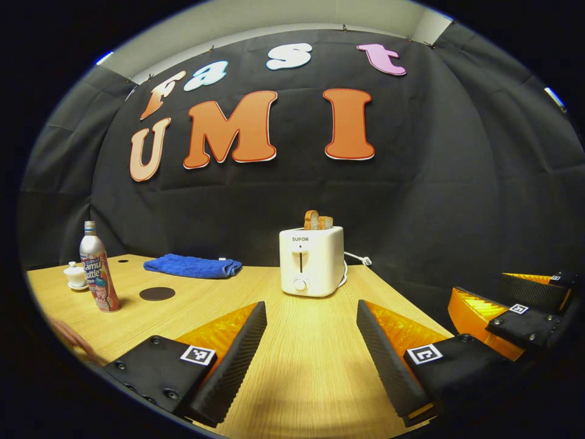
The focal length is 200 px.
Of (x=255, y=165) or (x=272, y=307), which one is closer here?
(x=272, y=307)

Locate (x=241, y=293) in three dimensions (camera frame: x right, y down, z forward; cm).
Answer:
(-12.7, 20.1, 42.3)

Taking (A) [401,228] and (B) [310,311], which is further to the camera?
(A) [401,228]

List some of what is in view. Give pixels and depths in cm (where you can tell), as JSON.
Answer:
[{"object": "folded blue towel", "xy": [192, 266], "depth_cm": 56.0}, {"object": "small white teacup", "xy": [76, 275]}, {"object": "white toaster", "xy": [311, 261], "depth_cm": 38.4}, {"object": "dark round coaster", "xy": [156, 294], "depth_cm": 35.3}, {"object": "slim water bottle", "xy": [99, 267]}]

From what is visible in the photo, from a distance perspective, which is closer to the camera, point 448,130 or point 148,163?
point 448,130

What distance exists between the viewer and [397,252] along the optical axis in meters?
0.578

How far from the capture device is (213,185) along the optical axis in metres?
0.630

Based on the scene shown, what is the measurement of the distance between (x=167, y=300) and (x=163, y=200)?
517 mm

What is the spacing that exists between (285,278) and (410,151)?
585 mm

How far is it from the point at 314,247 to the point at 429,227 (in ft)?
1.278

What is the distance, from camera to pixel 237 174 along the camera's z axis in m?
0.613

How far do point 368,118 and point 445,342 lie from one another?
67.7 cm

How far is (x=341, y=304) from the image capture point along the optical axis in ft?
1.143

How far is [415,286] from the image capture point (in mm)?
507

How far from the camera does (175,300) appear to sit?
34.3 centimetres

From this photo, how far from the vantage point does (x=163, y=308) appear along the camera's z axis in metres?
0.293

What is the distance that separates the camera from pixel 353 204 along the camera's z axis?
0.587 metres

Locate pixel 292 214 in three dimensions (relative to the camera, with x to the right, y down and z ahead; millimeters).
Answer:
(1, -17, 615)
